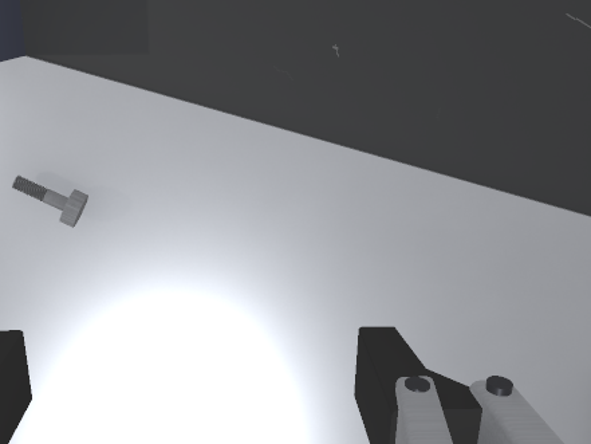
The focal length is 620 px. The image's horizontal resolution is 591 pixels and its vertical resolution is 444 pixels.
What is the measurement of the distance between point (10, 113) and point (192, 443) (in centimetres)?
14.3

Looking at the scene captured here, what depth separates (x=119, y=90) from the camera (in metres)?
0.20

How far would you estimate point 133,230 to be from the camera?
0.21 metres

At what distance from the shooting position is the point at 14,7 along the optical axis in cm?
18.0

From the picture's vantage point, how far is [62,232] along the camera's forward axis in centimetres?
21.0

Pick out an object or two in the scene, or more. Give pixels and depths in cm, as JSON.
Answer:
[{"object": "bolt", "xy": [55, 199], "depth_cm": 19.8}]

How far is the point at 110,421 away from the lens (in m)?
0.24

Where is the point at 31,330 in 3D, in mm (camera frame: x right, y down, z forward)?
(-99, 41, 222)

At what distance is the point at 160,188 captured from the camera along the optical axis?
0.682ft

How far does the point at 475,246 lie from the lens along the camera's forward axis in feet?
0.73

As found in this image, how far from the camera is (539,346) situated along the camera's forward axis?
0.24 metres

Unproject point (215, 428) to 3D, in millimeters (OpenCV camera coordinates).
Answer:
(-32, 82, 242)
